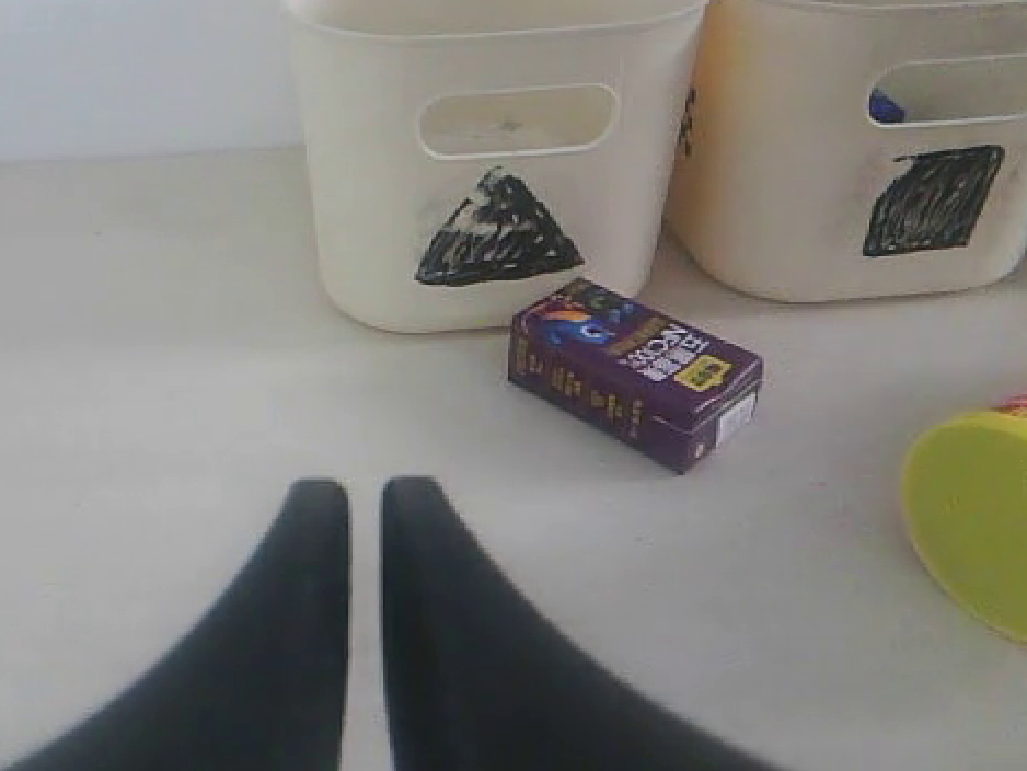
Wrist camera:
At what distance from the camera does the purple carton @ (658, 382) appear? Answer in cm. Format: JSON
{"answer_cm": 39.5}
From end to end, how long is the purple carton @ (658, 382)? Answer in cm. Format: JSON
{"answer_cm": 9.4}
